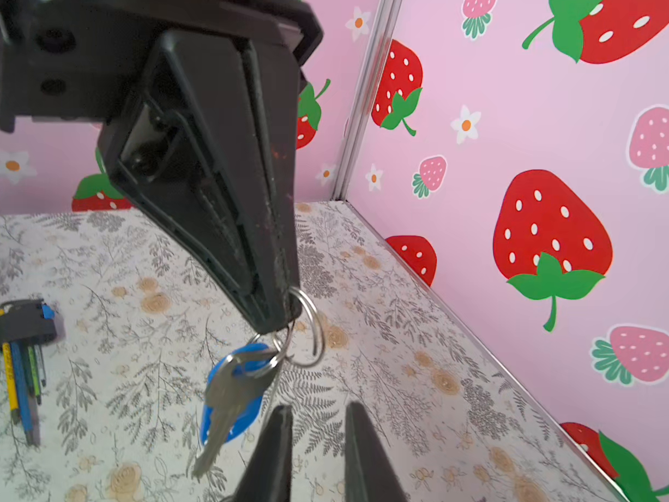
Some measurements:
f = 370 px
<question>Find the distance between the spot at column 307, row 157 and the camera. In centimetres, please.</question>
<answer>88.3 cm, roughly.</answer>
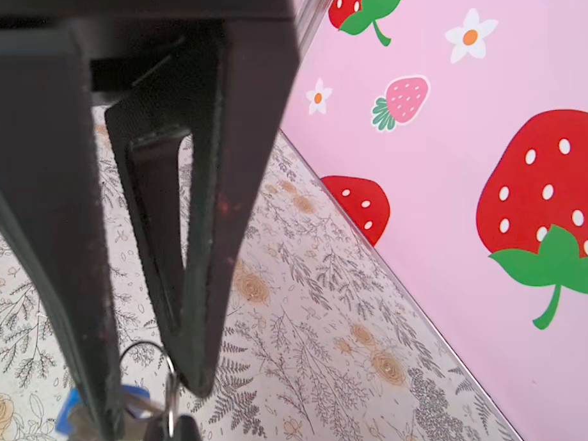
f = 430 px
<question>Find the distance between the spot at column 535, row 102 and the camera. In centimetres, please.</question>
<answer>58.8 cm, roughly.</answer>
